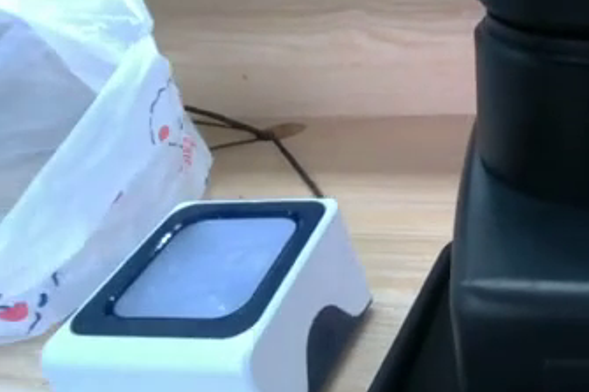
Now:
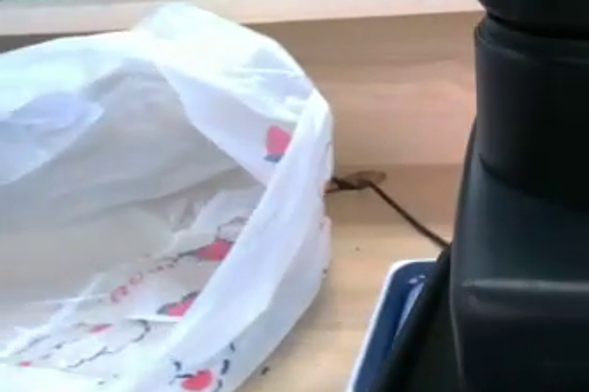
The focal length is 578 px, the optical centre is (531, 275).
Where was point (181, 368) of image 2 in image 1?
[1, 298]
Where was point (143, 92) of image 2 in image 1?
[24, 40]
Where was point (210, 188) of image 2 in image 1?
hidden
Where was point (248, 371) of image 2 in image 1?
[77, 305]
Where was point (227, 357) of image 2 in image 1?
[46, 291]
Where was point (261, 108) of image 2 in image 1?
[105, 55]
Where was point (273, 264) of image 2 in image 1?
[86, 204]
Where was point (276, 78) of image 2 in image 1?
[119, 25]
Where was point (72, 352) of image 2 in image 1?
out of view
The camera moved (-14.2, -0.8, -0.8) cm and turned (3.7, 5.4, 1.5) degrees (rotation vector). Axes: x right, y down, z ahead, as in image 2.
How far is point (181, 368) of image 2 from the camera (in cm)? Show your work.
Same point in image 1: (1, 298)
Lens distortion: small
Corrected for the turn = (1, 298) rotated by (-3.7, -5.4, -1.5) degrees = (-111, 356)
Disparity in x = -111 - 181 = -292 px
Pixels from centre = -111 - 531 = -642 px
Depth = (focal length * move right - pixels from centre * move ahead) / disparity = (578 * (-14.2) - (-642) * (-0.8)) / (-292) = (-8207.6 - 513.6) / (-292) = -8721.2 / (-292) = 29.9 cm
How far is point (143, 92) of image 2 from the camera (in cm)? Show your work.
Same point in image 1: (24, 40)
Lens distortion: small
Corrected for the turn = (24, 40) rotated by (-3.7, -5.4, -1.5) degrees = (-73, 78)
Disparity in x = -73 - 143 = -216 px
Pixels from centre = -73 - 531 = -604 px
Depth = (focal length * move right - pixels from centre * move ahead) / disparity = (578 * (-14.2) - (-604) * (-0.8)) / (-216) = (-8207.6 - 483.2) / (-216) = -8690.8 / (-216) = 40.2 cm
